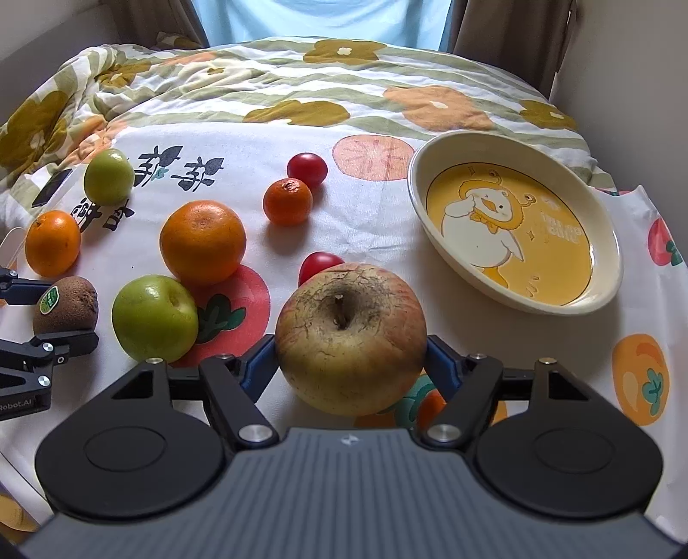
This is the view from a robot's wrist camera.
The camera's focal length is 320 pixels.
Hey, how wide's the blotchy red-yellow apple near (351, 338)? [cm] Just about 5.8 centimetres.
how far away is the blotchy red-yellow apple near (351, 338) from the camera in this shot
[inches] That's 4.4 inches.
